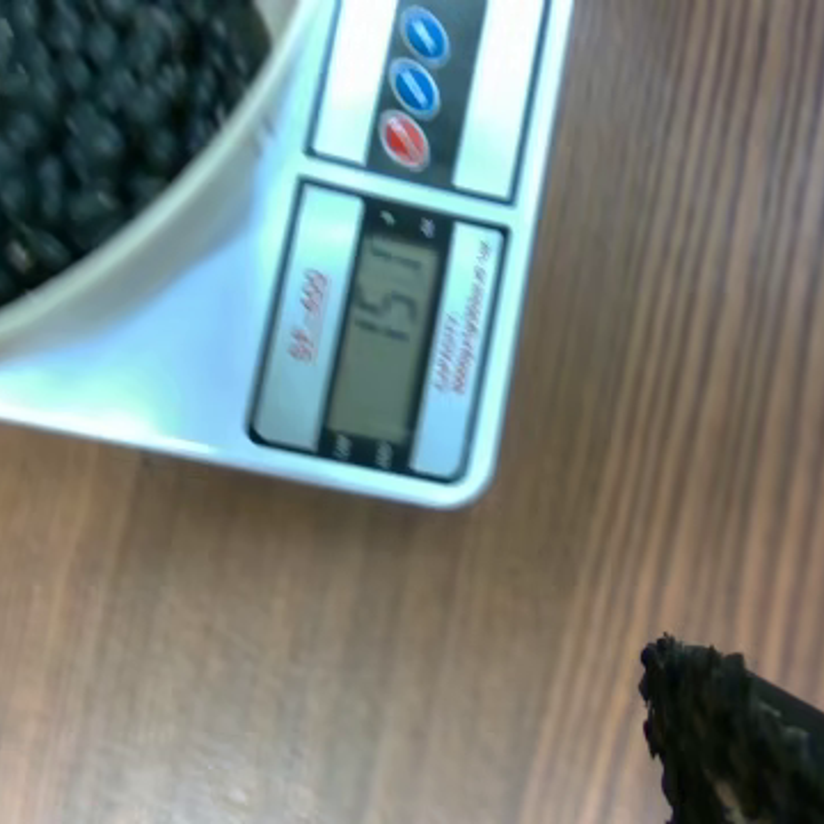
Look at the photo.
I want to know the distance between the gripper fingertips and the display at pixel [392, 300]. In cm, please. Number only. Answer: 11.2
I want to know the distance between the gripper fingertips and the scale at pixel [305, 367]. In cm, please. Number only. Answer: 9.8
